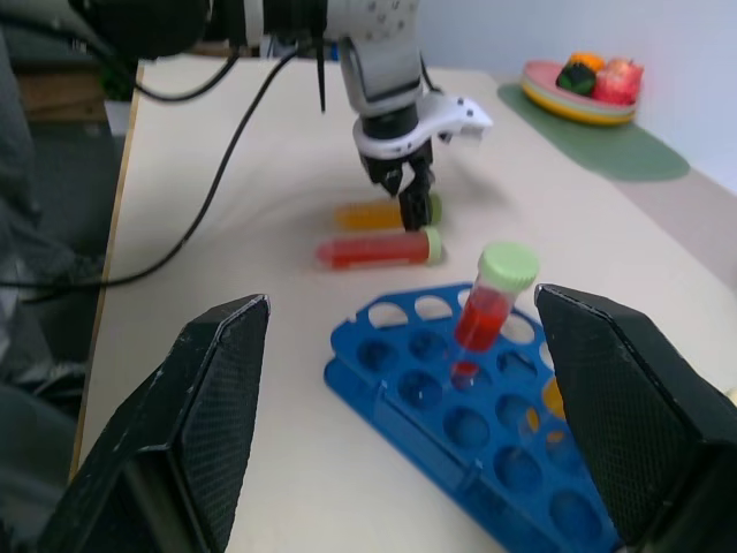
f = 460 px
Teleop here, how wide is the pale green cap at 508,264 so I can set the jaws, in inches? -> 1.2 inches.
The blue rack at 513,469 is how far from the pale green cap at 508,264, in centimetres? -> 11.3 centimetres.
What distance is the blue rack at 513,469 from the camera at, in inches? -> 9.8 inches.
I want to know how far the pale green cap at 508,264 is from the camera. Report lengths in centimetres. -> 25.4 centimetres.
